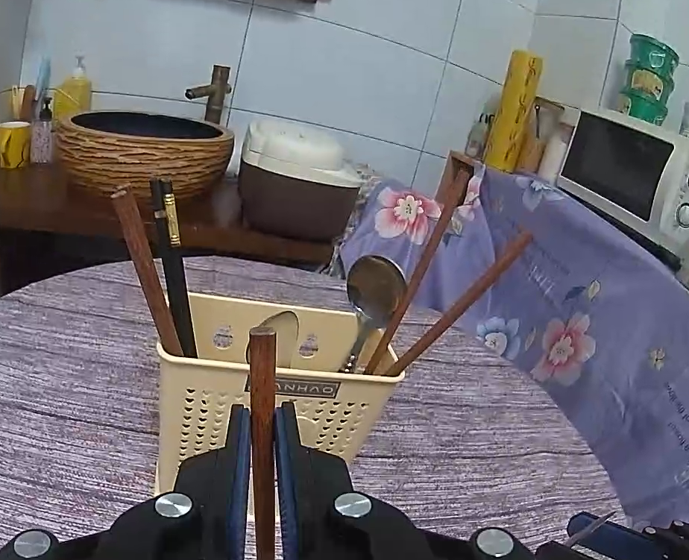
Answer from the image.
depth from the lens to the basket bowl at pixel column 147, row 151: 73 centimeters
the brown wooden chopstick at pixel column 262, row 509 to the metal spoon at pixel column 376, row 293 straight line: 19 centimeters
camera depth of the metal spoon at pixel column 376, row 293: 29 centimeters
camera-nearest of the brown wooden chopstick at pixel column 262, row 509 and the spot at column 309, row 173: The brown wooden chopstick at pixel column 262, row 509
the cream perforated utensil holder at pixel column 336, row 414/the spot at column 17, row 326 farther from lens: The spot at column 17, row 326
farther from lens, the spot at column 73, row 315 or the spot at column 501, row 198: The spot at column 501, row 198
